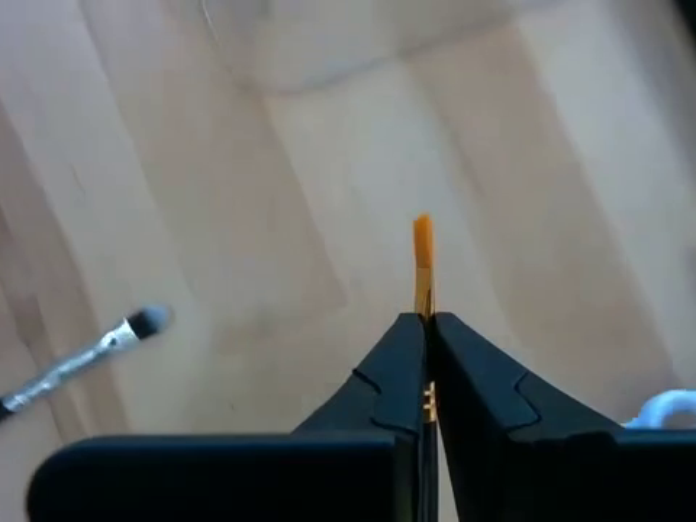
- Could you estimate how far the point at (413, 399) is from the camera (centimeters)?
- Roughly 6.6 centimeters
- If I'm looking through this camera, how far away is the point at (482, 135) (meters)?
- Roughly 0.155 meters
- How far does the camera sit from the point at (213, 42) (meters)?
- Roughly 0.161 meters
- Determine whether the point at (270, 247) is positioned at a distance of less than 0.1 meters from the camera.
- No
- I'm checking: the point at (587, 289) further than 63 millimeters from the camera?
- Yes
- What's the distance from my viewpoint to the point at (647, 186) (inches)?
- Roughly 5.9 inches
